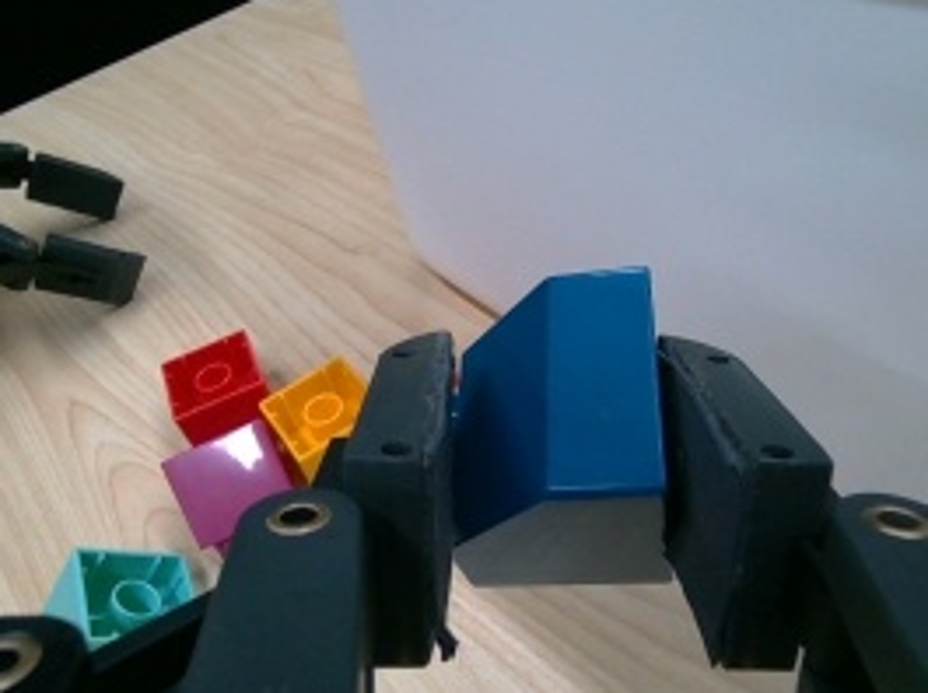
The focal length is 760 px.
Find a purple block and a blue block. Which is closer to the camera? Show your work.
Purple block: pixel (229, 470), depth ≈ 22.5 cm
Blue block: pixel (558, 428), depth ≈ 8.8 cm
Comparison: 8.8 < 22.5
Answer: blue block
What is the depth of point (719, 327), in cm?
18.5
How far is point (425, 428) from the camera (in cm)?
8.1
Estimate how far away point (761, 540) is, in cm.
7.4
